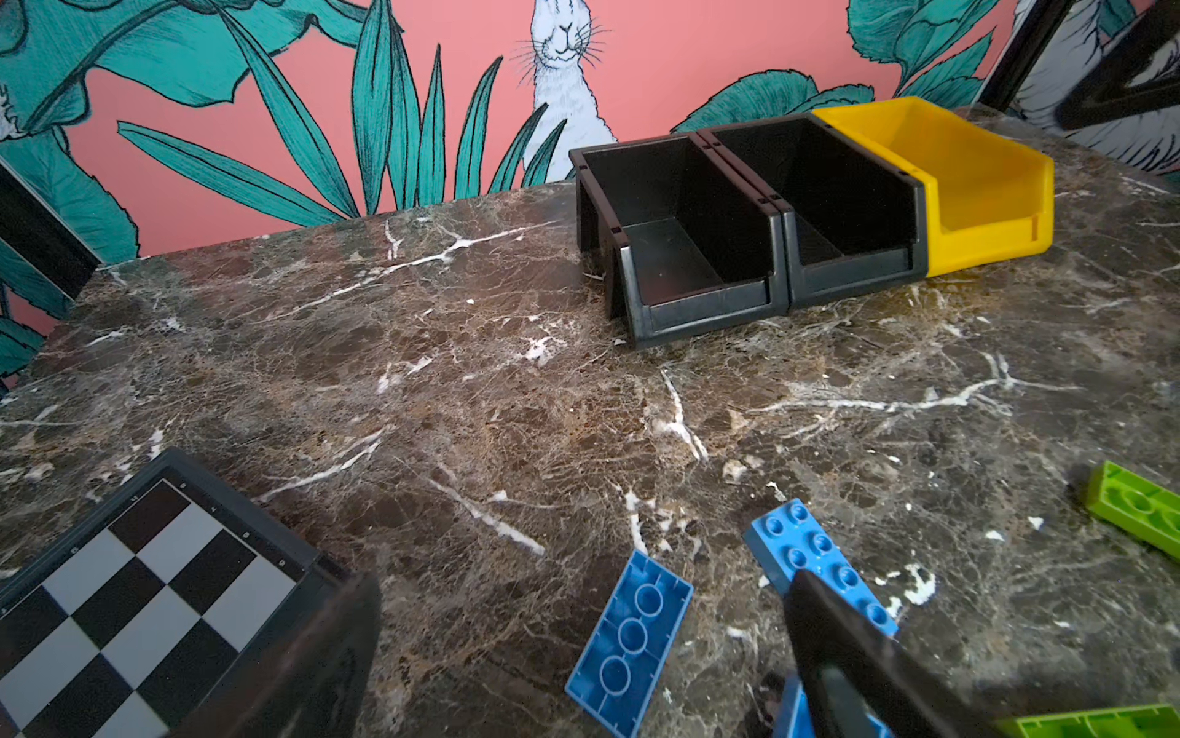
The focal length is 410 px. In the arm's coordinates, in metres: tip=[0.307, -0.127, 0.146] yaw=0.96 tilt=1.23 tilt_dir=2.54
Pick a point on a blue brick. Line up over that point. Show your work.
Blue brick: at (788, 542)
Spot straight below the gripper: (581, 682)
Offset right in the image ≈ 0.106 m
Offset up in the image ≈ 0.052 m
Image right, in the arm's axes = (cos(yaw), sin(yaw)) = (cos(0.96), sin(0.96)) = (0.574, 0.819)
Image up, in the arm's axes = (-sin(yaw), cos(yaw)) = (-0.819, 0.574)
Move = offset right × image right + offset up × image up = 0.106 × (0.574, 0.819) + 0.052 × (-0.819, 0.574) = (0.018, 0.117) m
Goal = tip + move = (0.307, -0.127) + (0.018, 0.117) = (0.325, -0.010) m
Distance to move = √(0.018² + 0.117²) = 0.118 m
Lined up already (within 0.02 m)? 0.118 ≥ 0.02, so no
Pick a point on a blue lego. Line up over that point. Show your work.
Blue lego: at (620, 665)
Spot straight below the gripper: (581, 682)
Offset right in the image ≈ 0.017 m
Offset up in the image ≈ 0.006 m
Image right, in the arm's axes = (cos(yaw), sin(yaw)) = (cos(0.96), sin(0.96)) = (0.574, 0.819)
Image up, in the arm's axes = (-sin(yaw), cos(yaw)) = (-0.819, 0.574)
Move = offset right × image right + offset up × image up = 0.017 × (0.574, 0.819) + 0.006 × (-0.819, 0.574) = (0.005, 0.017) m
Goal = tip + move = (0.307, -0.127) + (0.005, 0.017) = (0.312, -0.110) m
Distance to move = √(0.005² + 0.017²) = 0.018 m
Lined up already (within 0.02 m)? 0.018 < 0.02, so yes
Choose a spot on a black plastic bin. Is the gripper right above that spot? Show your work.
Black plastic bin: at (682, 232)
Spot straight below the gripper: (581, 682)
Offset right in the image ≈ 0.107 m
Offset up in the image ≈ 0.339 m
Image right, in the arm's axes = (cos(yaw), sin(yaw)) = (cos(0.96), sin(0.96)) = (0.574, 0.819)
Image up, in the arm's axes = (-sin(yaw), cos(yaw)) = (-0.819, 0.574)
Move = offset right × image right + offset up × image up = 0.107 × (0.574, 0.819) + 0.339 × (-0.819, 0.574) = (-0.216, 0.282) m
Goal = tip + move = (0.307, -0.127) + (-0.216, 0.282) = (0.091, 0.155) m
Distance to move = √((-0.216)² + 0.282²) = 0.355 m
Lined up (within 0.02 m)? 0.355 ≥ 0.02, so no
